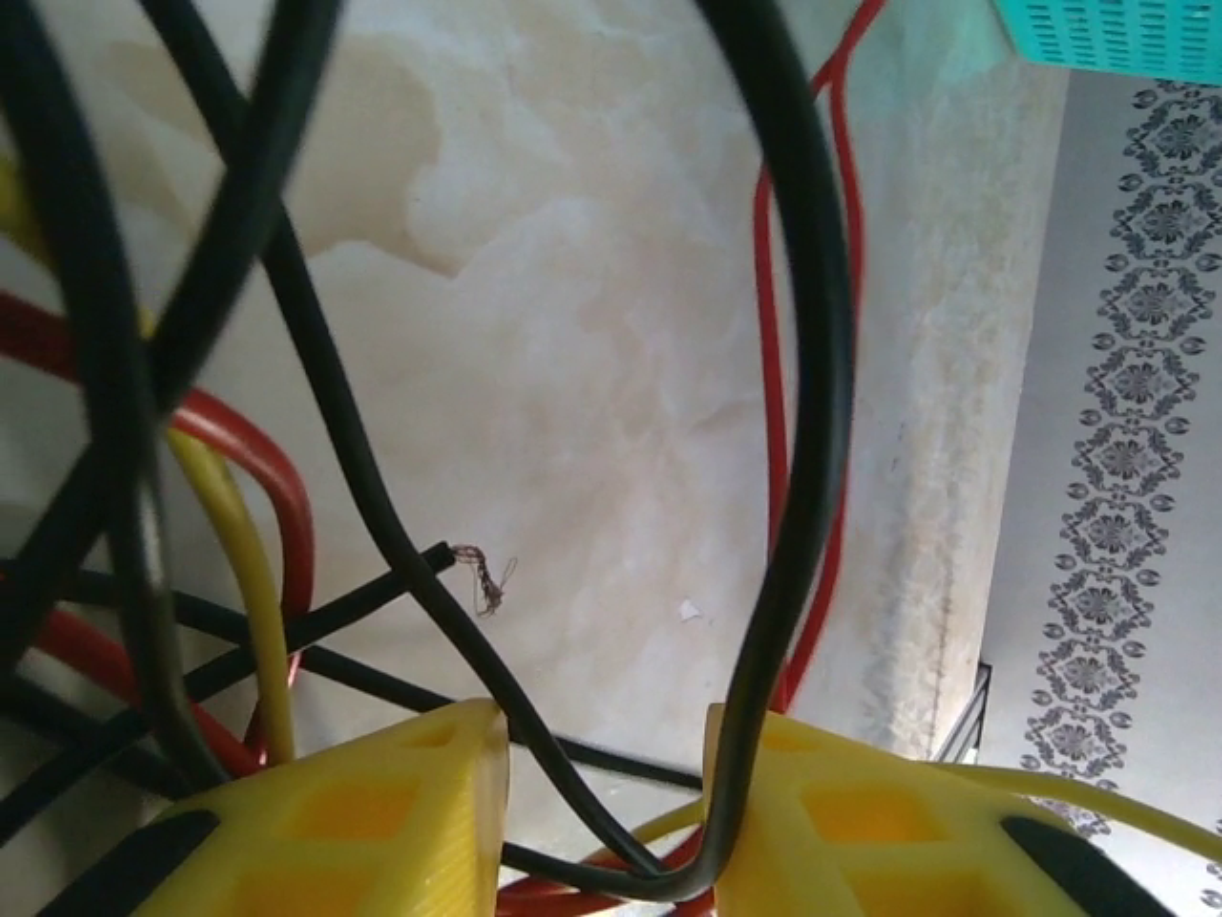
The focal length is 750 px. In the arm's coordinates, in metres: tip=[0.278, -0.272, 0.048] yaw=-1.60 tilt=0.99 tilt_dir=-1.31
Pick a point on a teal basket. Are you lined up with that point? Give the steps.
Teal basket: at (1169, 39)
Going straight down, the gripper lands at: (420, 665)
Error right in the picture ≈ 0.316 m
Error up in the picture ≈ 0.152 m
Picture right, in the arm's axes = (cos(yaw), sin(yaw)) = (cos(-1.60), sin(-1.60)) = (-0.029, -1.000)
Picture up, in the arm's axes = (-sin(yaw), cos(yaw)) = (1.000, -0.029)
Move = error right * picture right + error up * picture up = 0.316 * (-0.029, -1.000) + 0.152 * (1.000, -0.029) = (0.143, -0.320) m
Target = tip + move = (0.278, -0.272) + (0.143, -0.320) = (0.421, -0.592) m
Length of the move = sqrt(0.143^2 + (-0.320)^2) = 0.350 m
Lined up (within 0.02 m)? 0.350 >= 0.02, so no
